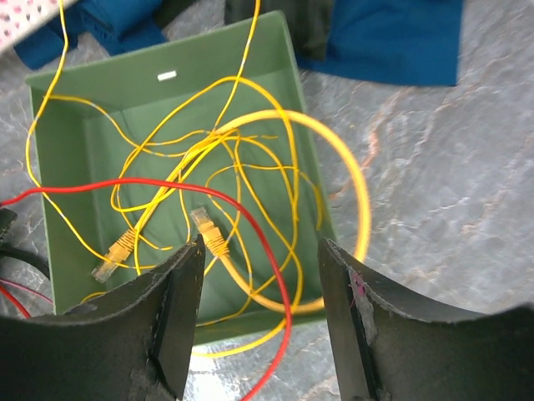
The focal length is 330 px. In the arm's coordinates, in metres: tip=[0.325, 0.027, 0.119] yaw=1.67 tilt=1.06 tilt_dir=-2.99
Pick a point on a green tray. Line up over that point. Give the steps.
Green tray: at (75, 108)
Where the gripper would land: (276, 253)
Offset right in the picture ≈ -0.159 m
Offset up in the picture ≈ 0.117 m
Picture right, in the arm's axes = (cos(yaw), sin(yaw)) = (cos(1.67), sin(1.67)) = (-0.099, 0.995)
Picture up, in the arm's axes = (-sin(yaw), cos(yaw)) = (-0.995, -0.099)
Move = offset right × picture right + offset up × picture up = -0.159 × (-0.099, 0.995) + 0.117 × (-0.995, -0.099) = (-0.101, -0.170) m
Goal = tip + move = (0.325, 0.027) + (-0.101, -0.170) = (0.224, -0.143) m
Length of the move = √((-0.101)² + (-0.170)²) = 0.198 m
Lined up to begin with (within 0.02 m)? 0.198 ≥ 0.02, so no
